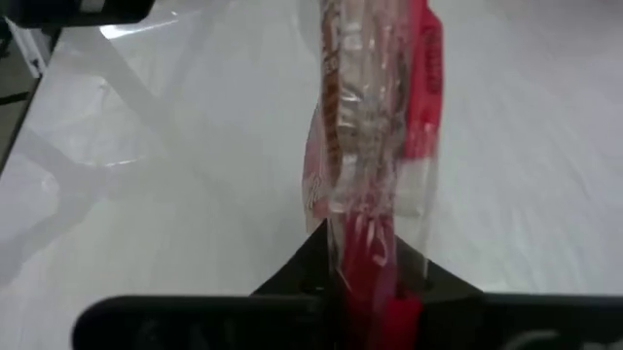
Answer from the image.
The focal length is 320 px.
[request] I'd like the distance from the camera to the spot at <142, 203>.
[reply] 253 mm
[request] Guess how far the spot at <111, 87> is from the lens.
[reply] 328 mm
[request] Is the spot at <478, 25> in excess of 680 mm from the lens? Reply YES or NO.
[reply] NO
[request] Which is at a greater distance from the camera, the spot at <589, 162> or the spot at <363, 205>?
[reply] The spot at <589, 162>
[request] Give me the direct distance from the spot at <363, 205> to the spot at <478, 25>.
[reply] 294 mm
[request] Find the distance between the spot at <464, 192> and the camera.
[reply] 212 mm
